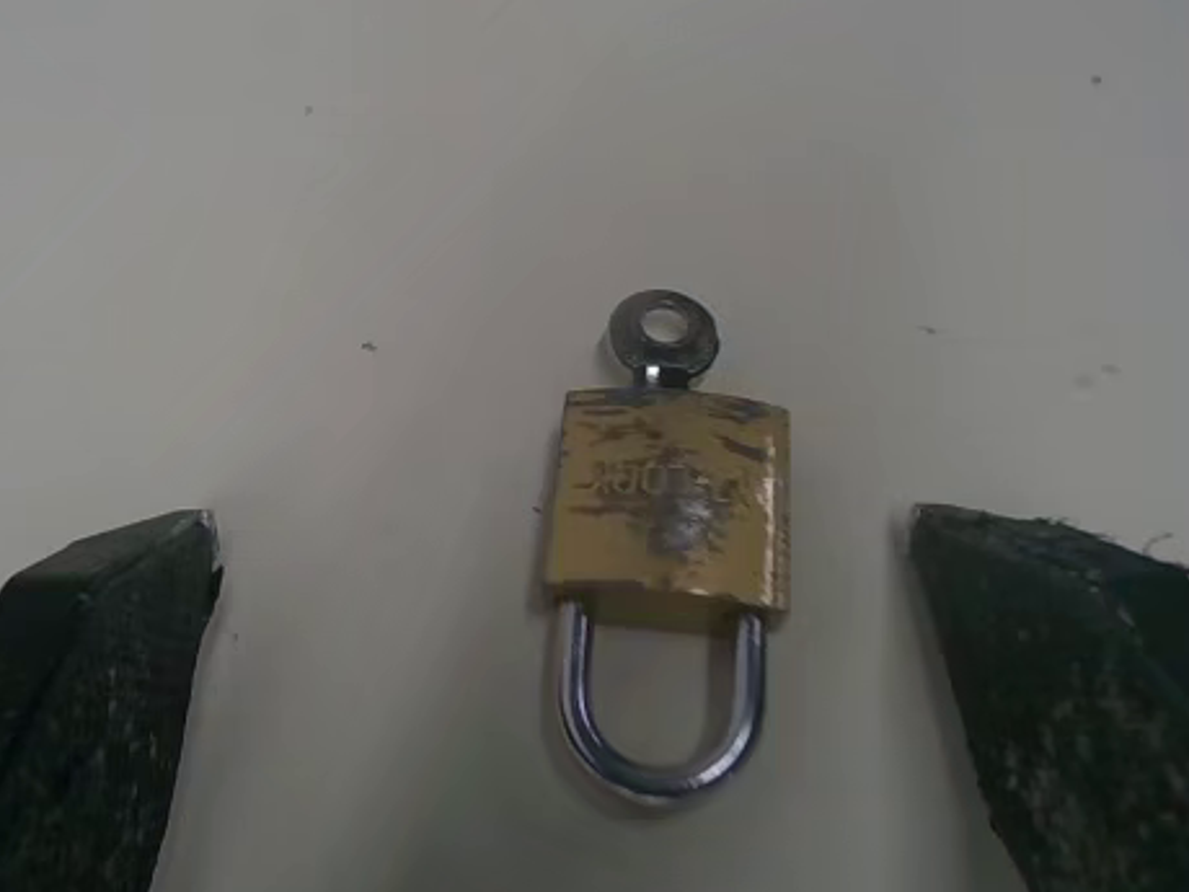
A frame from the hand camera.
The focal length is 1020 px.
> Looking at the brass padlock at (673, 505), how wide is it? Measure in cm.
2.1 centimeters
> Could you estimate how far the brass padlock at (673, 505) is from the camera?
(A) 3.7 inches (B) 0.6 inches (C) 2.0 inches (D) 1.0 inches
A
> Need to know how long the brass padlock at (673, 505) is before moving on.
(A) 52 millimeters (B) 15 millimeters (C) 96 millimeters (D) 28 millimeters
A
